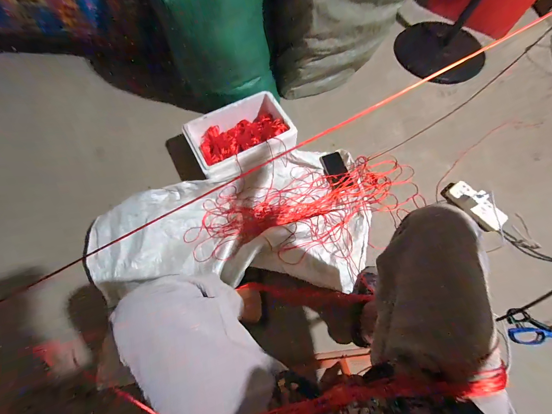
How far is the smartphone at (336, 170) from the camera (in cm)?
89.3
